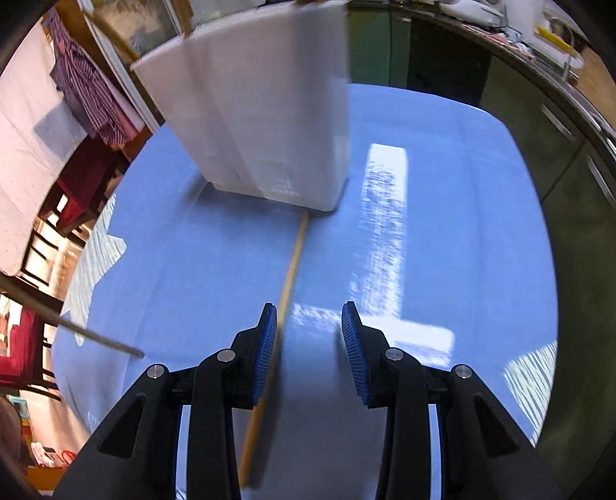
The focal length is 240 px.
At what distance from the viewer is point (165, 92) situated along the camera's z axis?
4.42 inches

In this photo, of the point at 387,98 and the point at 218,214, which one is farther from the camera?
the point at 387,98

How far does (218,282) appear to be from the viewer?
187mm

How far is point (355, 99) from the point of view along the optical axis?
0.276 m

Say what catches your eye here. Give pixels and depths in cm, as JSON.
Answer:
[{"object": "holder", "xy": [262, 114], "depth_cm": 11.7}]

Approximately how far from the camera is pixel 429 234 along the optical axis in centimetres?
17.6

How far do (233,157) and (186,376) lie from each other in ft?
0.506

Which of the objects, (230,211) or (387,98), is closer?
(230,211)

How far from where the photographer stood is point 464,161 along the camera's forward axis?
20.5 cm

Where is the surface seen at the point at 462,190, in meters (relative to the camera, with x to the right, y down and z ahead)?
(0.153, -0.062, 0.190)

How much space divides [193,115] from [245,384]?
163 millimetres

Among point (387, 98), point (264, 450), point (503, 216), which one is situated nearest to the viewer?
point (264, 450)

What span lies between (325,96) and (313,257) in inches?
4.60

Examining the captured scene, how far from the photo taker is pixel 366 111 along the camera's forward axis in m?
0.260

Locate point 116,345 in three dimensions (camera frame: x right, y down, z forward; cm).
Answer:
(-18.8, 9.1, 16.5)

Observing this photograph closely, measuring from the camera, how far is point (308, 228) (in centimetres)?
19.5

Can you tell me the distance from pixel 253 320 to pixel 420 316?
12.2cm

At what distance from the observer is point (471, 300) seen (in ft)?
0.485
